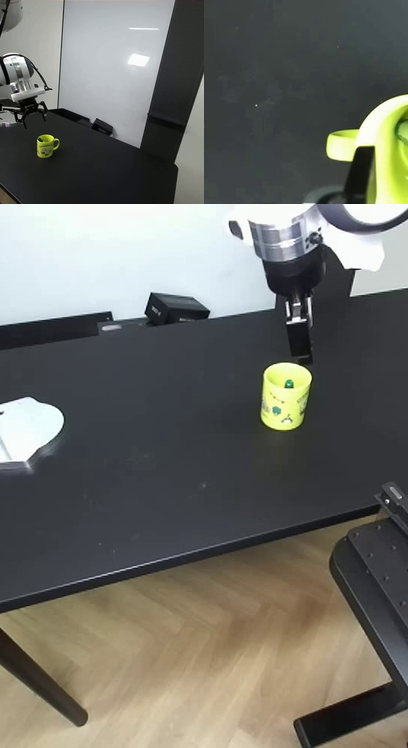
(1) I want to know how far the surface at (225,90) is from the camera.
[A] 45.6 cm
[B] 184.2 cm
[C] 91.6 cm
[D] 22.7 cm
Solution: A
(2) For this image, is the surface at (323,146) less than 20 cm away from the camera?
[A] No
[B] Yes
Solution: A
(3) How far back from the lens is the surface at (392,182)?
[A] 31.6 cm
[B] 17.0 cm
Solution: A
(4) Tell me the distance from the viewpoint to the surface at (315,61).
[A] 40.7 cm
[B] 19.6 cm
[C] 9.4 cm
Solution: A
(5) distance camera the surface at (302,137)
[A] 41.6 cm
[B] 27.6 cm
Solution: A
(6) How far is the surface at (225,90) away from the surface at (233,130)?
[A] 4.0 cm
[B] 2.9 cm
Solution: A
